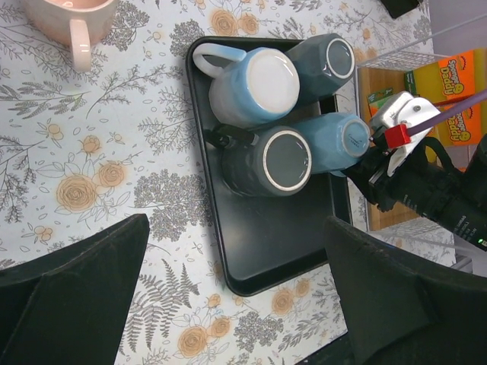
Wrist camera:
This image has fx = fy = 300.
Measuring each object's horizontal distance from the right edge of the image, which is closer, the pink mug seen at <77, 23> or the pale blue mug seen at <254, 91>?
the pale blue mug
Which direction, left or right, is a sideways-moving arm going if it passes over the dark mug seen at <266, 163> before the pink mug seen at <77, 23>?
left
Reading the picture as a north-up map, is the pale blue mug seen at <254, 91> further south than the pink mug seen at <77, 23>?
yes
Sweeping a ruler's edge bottom-to-top across the picture, which object does it meet first, the pink mug seen at <77, 23> or the dark mug seen at <266, 163>?
the dark mug
